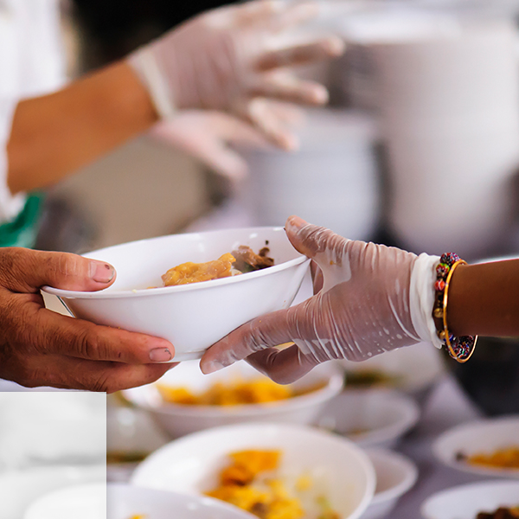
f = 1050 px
### i need the depth for the latex glove @ (336, 310)
68.0 cm

### The beaded bracelet @ (442, 310) is how far from the camera?
65.2 cm

### Which of these two is further from the camera: the point at (516, 363), the point at (189, 338)?
The point at (516, 363)

